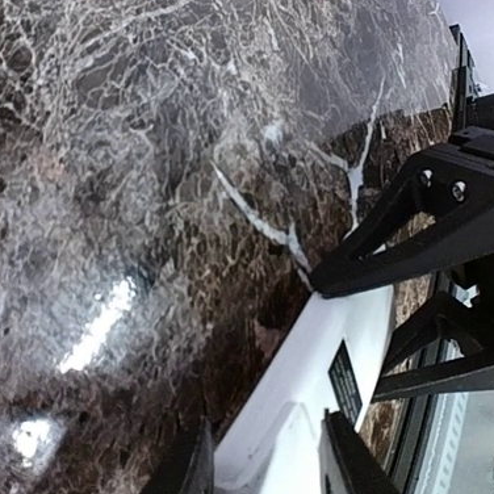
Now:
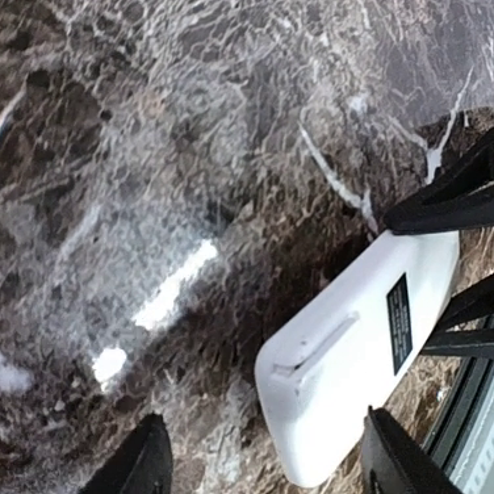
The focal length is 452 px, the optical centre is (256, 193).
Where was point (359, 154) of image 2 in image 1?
[279, 187]
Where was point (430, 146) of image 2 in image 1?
[350, 165]
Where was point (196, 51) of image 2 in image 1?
[93, 98]
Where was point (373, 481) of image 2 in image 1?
on the gripper
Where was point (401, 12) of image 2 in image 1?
[309, 28]
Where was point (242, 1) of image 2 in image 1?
[140, 35]
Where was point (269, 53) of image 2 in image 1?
[175, 89]
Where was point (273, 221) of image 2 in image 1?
[198, 276]
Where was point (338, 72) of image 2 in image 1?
[249, 102]
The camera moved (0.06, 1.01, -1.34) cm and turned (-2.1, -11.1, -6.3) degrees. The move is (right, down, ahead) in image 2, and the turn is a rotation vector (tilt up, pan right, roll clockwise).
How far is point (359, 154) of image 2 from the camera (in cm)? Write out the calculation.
In image 1: (279, 187)
Lens distortion: small
Without the rotation = (279, 187) rotated by (2.1, 11.1, 6.3) degrees = (370, 178)
Parallax in y = 178 - 154 = 24 px
Pixels from centre = 178 - 193 = -15 px
Depth = (focal length * move down - pixels from centre * move ahead) / parallax = (452 * 1.01 - (-15) * (-1.34)) / 24 = (456.52 - 20.1) / 24 = 436.42 / 24 = 18.2 cm
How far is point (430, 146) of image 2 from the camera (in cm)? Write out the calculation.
In image 1: (350, 165)
Lens distortion: too large to triangulate
Depth ~ 22.4 cm
